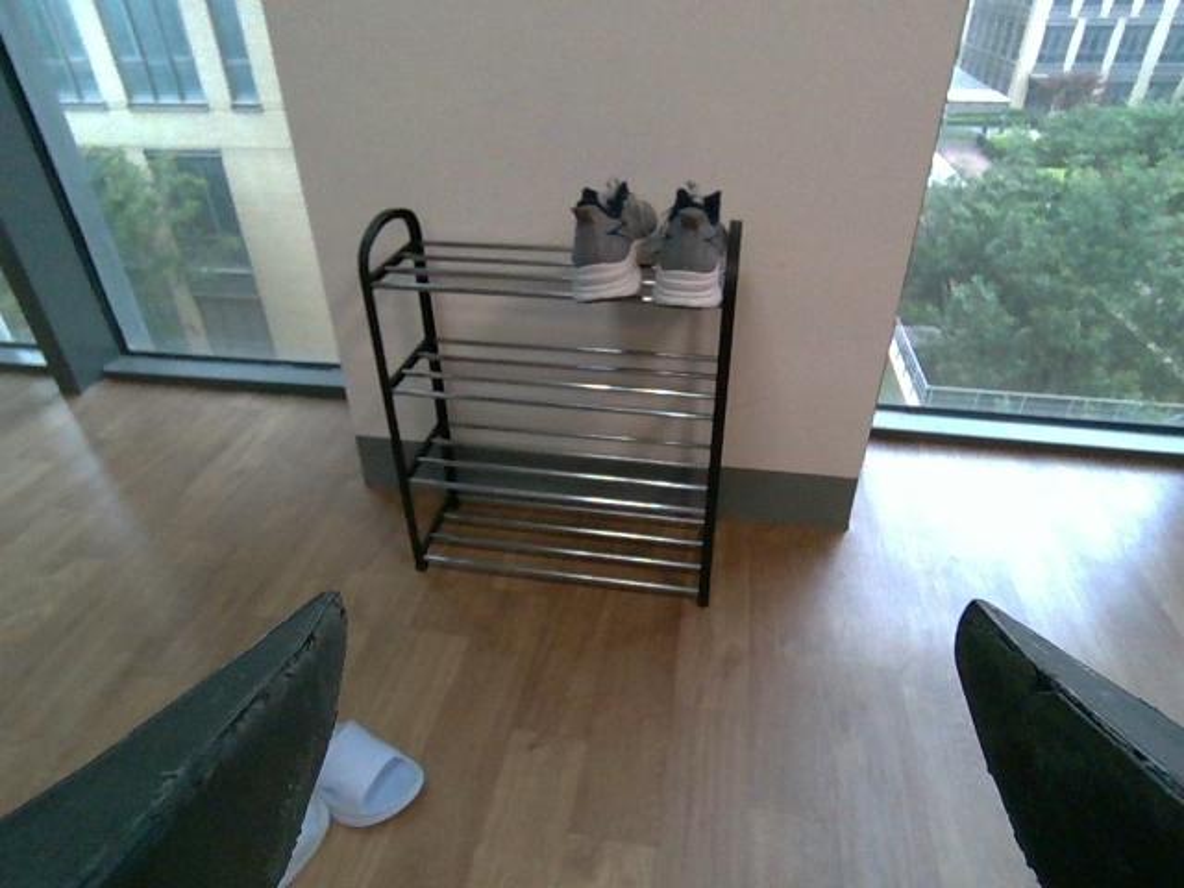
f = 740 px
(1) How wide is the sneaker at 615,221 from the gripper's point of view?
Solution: A gripper closing on the sneaker at 615,221 needs an opening of about 3.2 inches.
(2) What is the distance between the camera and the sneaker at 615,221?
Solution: In this image, the depth of the sneaker at 615,221 is roughly 33.9 inches.
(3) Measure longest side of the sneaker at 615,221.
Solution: Based on the photo, the length of the sneaker at 615,221 is estimated at 5.2 inches.
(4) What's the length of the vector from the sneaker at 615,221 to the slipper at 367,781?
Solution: The Euclidean distance from the sneaker at 615,221 to the slipper at 367,781 measures 28.3 inches.
